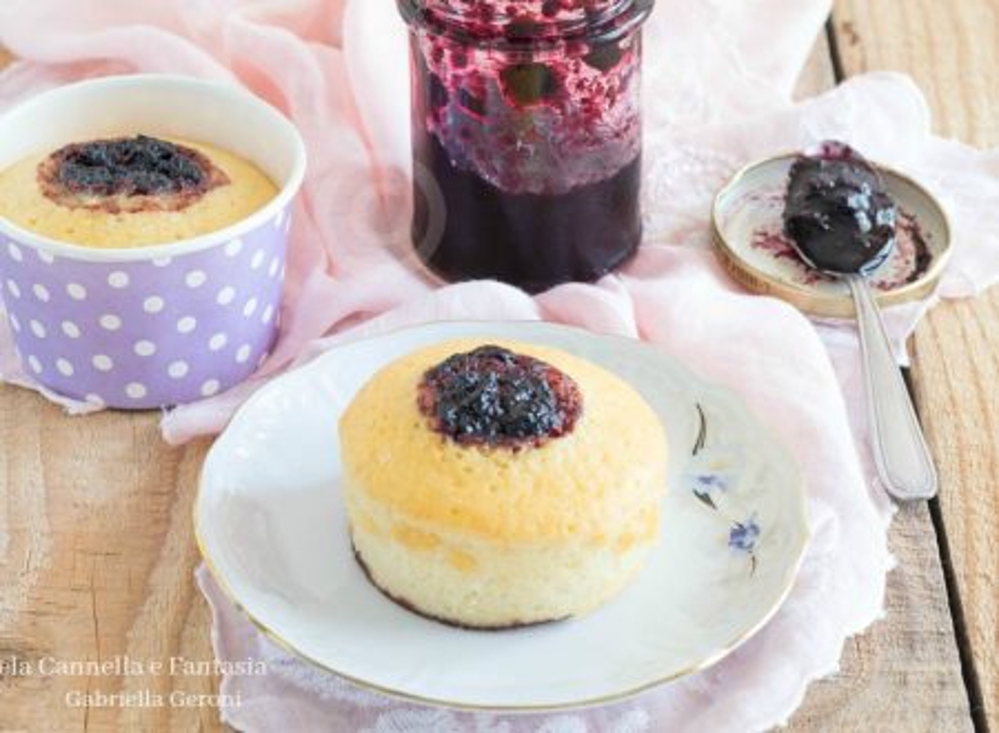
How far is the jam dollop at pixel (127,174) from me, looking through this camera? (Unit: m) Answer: 0.796 meters.
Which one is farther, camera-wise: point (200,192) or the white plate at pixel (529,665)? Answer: Point (200,192).
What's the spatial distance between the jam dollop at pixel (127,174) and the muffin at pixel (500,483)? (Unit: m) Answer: 0.187 meters.
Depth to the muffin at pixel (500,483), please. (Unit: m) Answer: 0.681 meters.
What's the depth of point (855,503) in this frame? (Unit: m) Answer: 0.744 meters.
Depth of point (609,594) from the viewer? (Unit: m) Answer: 0.695 meters.
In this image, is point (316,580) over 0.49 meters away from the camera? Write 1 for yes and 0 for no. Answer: 1
